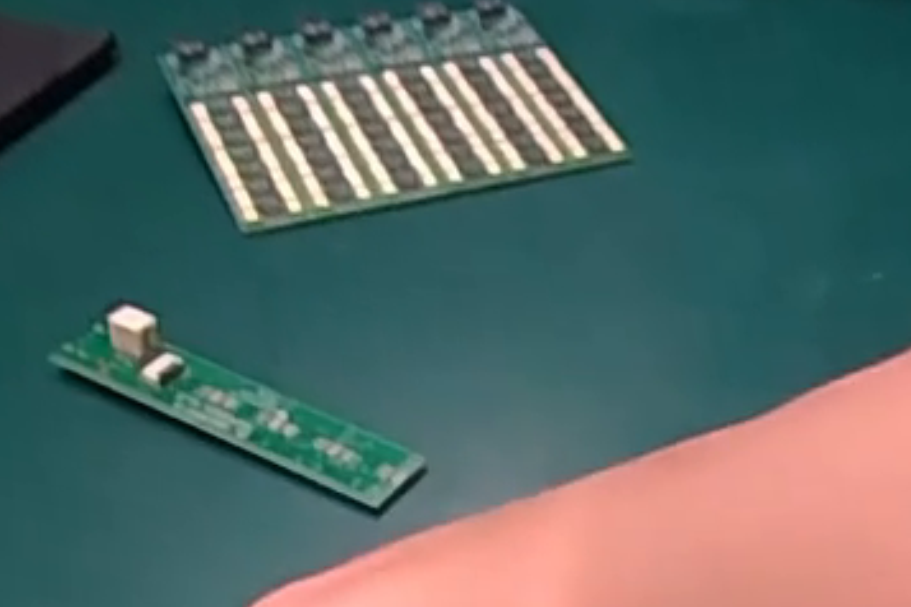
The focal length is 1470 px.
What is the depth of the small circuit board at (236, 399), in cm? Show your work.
Edges: (83, 331), (413, 481)
Physical size ≈ 7.3 cm
Apparent size = √((413 − 83)² + (481 − 331)²) = 362 px
Depth = focal length × physical size ÷ apparent size = 1470 × 7.3 ÷ 362 = 29.6 cm
